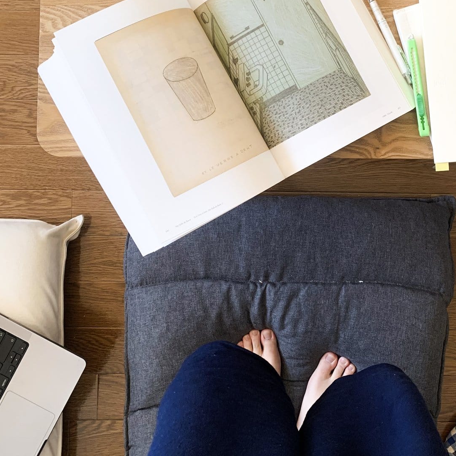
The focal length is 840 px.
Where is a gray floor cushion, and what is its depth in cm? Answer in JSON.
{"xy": [292, 295], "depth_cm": 123.5}
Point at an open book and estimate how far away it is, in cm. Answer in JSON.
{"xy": [224, 83], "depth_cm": 98.3}
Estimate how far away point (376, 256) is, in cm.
122.9
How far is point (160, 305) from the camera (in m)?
1.23
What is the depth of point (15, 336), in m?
1.28
